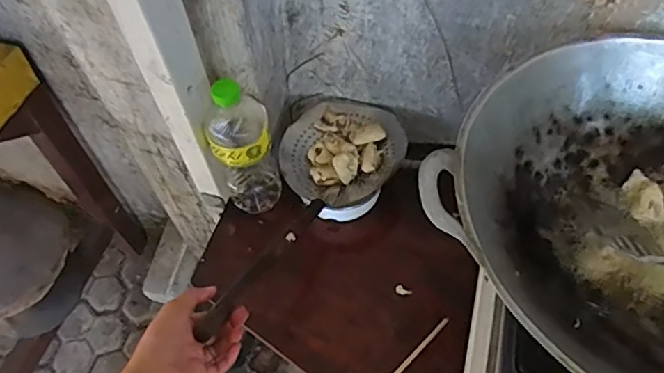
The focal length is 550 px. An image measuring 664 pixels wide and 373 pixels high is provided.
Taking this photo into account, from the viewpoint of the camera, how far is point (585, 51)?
54.2cm

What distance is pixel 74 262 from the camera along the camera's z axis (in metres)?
1.291

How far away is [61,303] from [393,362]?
864 millimetres

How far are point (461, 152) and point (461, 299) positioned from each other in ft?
0.987

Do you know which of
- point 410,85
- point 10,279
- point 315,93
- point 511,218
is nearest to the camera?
point 511,218

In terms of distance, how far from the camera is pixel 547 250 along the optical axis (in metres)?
0.518

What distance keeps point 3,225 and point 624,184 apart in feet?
3.429

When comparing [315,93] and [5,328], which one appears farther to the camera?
[5,328]

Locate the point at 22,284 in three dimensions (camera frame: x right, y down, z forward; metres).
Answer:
(-0.567, 0.181, 1.014)

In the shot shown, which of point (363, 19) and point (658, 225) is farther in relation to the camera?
point (363, 19)

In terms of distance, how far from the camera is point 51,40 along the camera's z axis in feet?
3.066

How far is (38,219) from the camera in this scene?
1090mm

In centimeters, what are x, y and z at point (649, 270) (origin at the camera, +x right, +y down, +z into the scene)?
(29.7, 7.8, 51.7)

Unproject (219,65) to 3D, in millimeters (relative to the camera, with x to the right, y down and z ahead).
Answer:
(-134, -145, 660)

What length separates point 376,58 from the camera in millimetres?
727

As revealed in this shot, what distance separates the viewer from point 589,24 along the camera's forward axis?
586 millimetres

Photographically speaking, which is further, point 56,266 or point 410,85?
point 56,266

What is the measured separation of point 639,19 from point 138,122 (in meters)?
0.668

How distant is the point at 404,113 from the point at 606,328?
1.380ft

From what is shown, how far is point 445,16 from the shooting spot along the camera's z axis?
639 millimetres

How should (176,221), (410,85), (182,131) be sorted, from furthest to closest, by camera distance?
(176,221)
(410,85)
(182,131)

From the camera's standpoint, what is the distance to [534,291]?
472 millimetres

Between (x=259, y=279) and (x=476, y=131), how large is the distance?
0.285 meters
